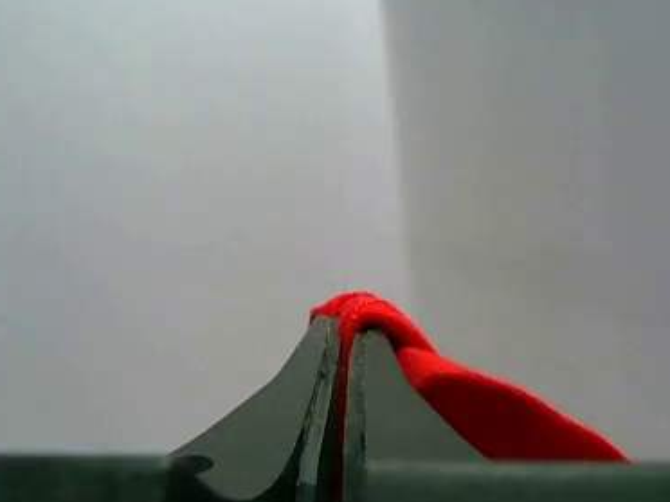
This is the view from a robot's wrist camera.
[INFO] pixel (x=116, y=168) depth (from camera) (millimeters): 894
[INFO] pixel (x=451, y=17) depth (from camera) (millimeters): 863
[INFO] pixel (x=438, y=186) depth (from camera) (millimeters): 956
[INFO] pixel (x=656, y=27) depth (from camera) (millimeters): 594
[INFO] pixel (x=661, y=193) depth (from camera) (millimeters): 620
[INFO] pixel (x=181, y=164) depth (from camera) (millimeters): 923
